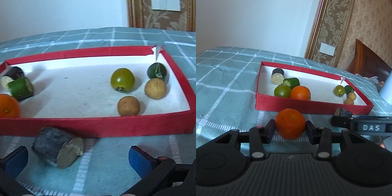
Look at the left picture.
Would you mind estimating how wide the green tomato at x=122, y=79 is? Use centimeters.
3.4

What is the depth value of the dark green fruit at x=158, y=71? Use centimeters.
22.0

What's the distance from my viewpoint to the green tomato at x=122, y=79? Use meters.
0.222

